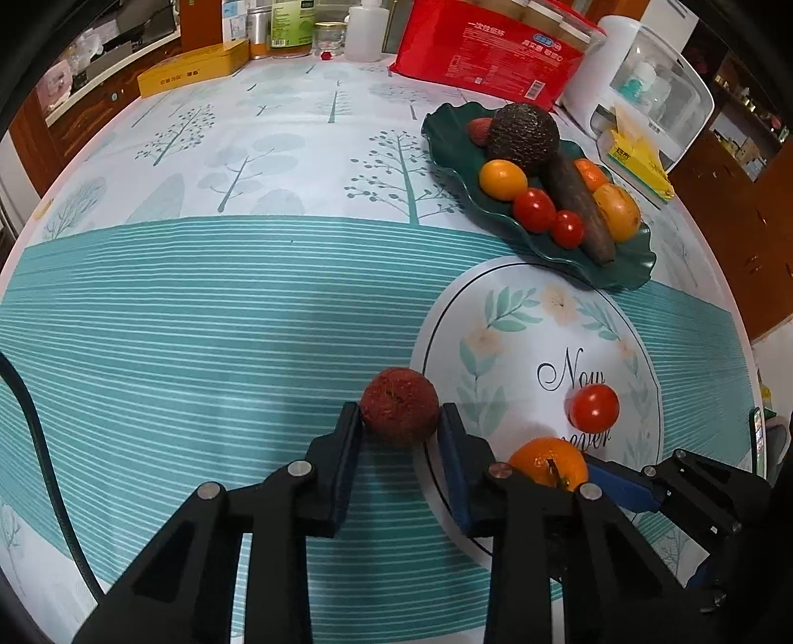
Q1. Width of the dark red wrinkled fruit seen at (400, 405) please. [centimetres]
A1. ~3.1 cm

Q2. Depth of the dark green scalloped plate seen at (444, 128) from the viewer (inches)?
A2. ~8.4 in

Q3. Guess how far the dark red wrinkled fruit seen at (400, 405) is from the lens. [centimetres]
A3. ~10.6 cm

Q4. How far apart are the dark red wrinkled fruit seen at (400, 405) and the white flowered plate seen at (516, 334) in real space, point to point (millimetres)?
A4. ~88 mm

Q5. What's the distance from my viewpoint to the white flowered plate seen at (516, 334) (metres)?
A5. ~0.160 m

